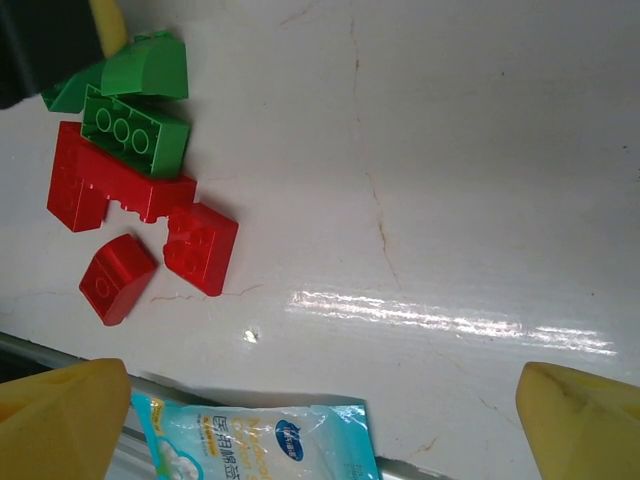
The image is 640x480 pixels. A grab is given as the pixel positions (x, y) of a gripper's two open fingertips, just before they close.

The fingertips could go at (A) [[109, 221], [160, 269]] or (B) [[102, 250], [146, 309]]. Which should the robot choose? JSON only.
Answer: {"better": "B", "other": "slips"}

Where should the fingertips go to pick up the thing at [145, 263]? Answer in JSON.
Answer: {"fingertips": [[94, 247], [154, 313]]}

